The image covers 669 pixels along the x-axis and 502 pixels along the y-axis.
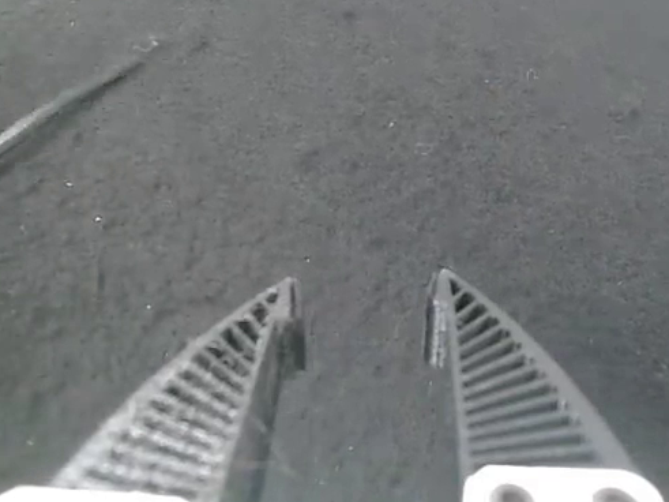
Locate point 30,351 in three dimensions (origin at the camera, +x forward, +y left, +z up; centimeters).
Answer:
(21.6, 10.3, -3.4)

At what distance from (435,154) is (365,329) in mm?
78

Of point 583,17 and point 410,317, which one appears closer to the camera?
point 410,317

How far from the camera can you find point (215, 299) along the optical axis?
21.9 cm

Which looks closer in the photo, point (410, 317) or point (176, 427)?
point (176, 427)

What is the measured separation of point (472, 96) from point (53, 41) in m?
0.197

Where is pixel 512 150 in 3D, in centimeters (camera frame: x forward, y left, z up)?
(24.0, -7.0, 3.9)

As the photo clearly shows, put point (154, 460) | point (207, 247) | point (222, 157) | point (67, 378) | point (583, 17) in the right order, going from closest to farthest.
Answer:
point (154, 460) < point (67, 378) < point (207, 247) < point (222, 157) < point (583, 17)

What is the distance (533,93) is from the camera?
25.3 centimetres

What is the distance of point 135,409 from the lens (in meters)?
0.096

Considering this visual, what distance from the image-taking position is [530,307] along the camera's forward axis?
0.679 ft

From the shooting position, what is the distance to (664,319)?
0.657 ft

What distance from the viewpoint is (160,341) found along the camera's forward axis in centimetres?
21.3

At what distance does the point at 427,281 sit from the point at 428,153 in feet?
0.186

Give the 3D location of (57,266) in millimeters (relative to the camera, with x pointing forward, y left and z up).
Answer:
(232, 101, -6)

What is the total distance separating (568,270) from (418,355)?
61 mm

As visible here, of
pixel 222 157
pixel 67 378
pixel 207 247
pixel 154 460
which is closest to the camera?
pixel 154 460

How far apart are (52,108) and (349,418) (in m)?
0.188

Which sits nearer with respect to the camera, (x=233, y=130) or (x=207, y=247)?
(x=207, y=247)

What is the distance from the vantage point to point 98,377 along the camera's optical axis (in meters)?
0.209

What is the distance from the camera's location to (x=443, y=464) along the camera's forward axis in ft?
0.609

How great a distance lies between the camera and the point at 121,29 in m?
0.295

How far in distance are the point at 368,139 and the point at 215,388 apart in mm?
165
